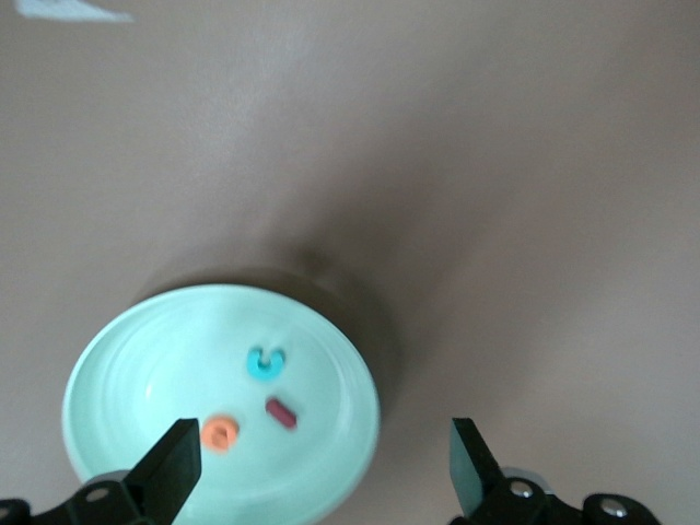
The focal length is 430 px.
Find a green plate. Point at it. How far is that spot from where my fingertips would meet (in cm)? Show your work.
Where the fingertips would meet: pixel (326, 427), depth ≈ 16.4 cm
Green plate: pixel (109, 372), depth ≈ 26.9 cm
Forward = object depth − fingertip depth = 26.9 − 16.4 = 10.5 cm
Right of the fingertips ≈ -14.5 cm
Down from the fingertips ≈ 0.5 cm
Distance = √(forward² + right² + down²) = √(10.5² + (-14.5)² + 0.5²) = 17.9 cm
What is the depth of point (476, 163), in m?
0.27
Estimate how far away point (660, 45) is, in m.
0.26
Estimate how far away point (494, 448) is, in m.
0.33
